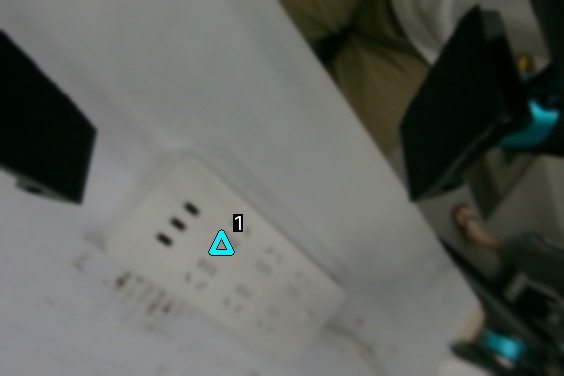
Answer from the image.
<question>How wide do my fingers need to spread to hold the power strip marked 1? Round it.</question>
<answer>0.09 m.</answer>
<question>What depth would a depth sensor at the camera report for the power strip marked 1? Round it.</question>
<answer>0.26 m.</answer>
